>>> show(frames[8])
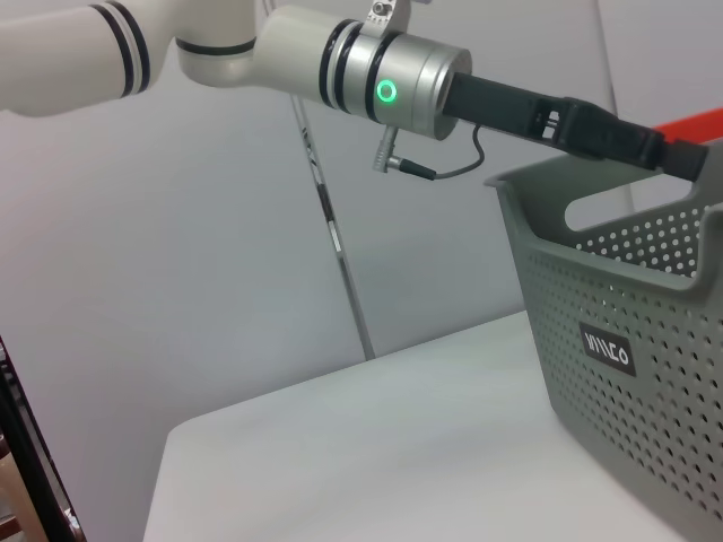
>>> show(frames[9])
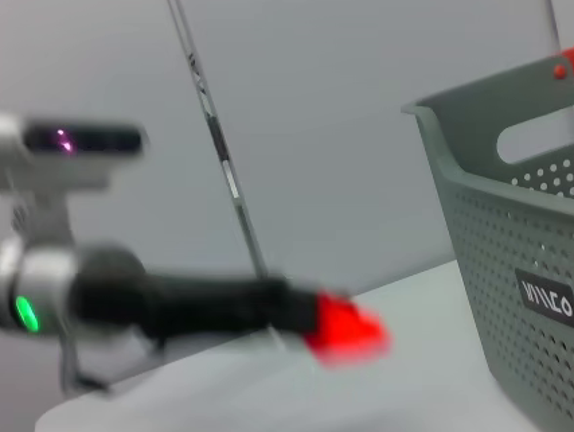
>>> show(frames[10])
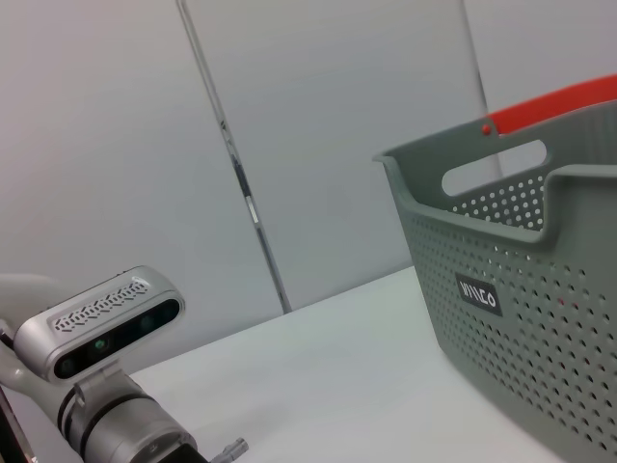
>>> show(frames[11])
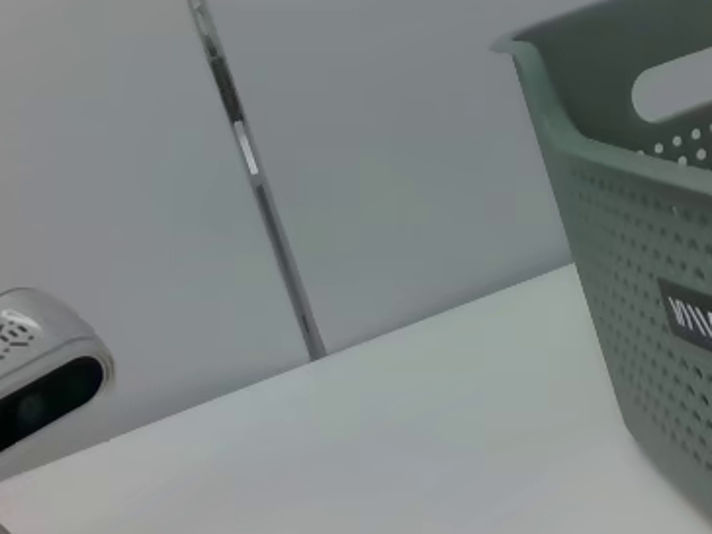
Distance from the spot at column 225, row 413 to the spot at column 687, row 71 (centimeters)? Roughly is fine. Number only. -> 40
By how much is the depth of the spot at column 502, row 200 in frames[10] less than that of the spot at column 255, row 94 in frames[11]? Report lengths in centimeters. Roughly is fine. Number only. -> 19
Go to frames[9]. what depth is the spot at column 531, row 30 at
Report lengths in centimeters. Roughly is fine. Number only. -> 81
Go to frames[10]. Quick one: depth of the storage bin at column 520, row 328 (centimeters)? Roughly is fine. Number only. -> 35
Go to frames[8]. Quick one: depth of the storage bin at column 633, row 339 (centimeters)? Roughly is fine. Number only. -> 35
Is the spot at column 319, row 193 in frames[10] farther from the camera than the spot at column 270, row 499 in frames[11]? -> Yep.
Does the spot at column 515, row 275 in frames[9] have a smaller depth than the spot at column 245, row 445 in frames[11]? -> Yep.
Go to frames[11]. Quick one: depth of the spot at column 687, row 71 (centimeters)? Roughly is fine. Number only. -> 83
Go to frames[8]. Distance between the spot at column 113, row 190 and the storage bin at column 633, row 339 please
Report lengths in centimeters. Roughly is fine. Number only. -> 58
